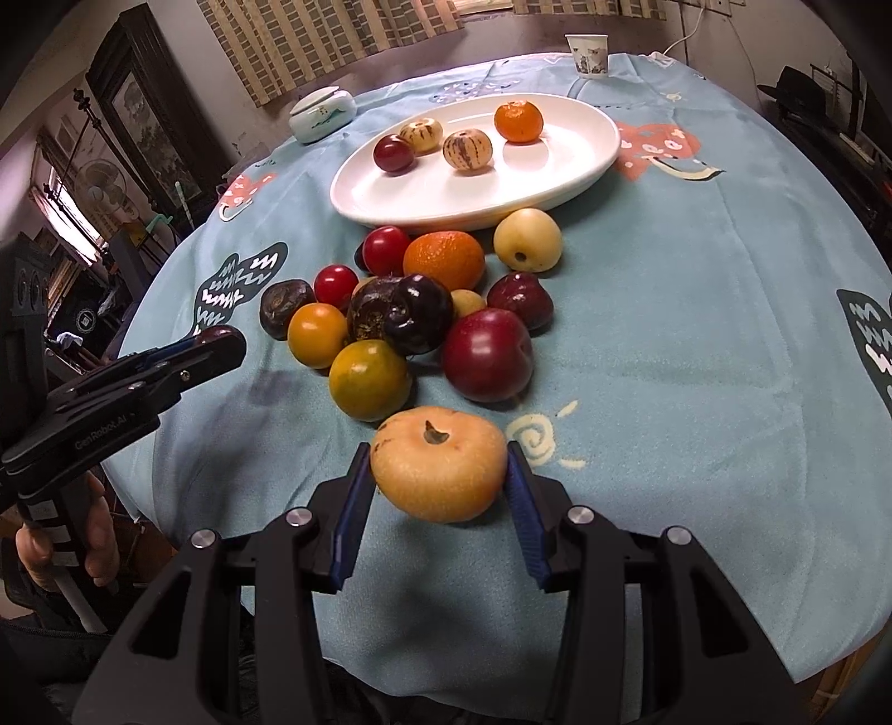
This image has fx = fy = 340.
what depth is the tan pear at
1: 364 millimetres
2: 187 millimetres
3: 96 millimetres
4: 49 millimetres
3
Is the tan pear's width bigger than 20 millimetres?
1: Yes
2: No
1
